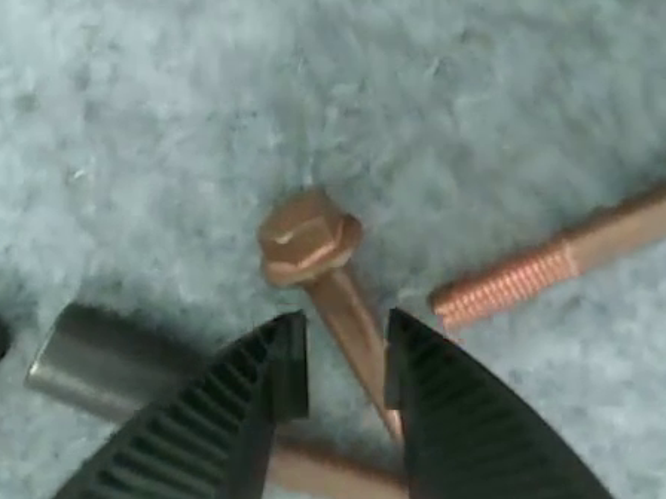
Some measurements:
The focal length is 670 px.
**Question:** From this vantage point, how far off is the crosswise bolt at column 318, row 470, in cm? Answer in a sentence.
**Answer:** Seen from the camera, the crosswise bolt at column 318, row 470 lies at a depth of 14 centimeters.

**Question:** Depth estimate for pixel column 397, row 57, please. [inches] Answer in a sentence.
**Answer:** From the lens, pixel column 397, row 57 is about 5 inches away.

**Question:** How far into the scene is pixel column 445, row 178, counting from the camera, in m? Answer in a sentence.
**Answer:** In camera coordinates, pixel column 445, row 178 has a depth of 0.13 meters.

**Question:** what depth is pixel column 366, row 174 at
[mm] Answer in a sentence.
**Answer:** Pixel column 366, row 174 sits 131 millimeters from the camera.

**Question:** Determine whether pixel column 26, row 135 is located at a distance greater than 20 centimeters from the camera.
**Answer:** no

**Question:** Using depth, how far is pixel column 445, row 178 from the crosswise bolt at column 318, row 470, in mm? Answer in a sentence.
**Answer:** Between pixel column 445, row 178 and the crosswise bolt at column 318, row 470, the distance is 67 millimeters.

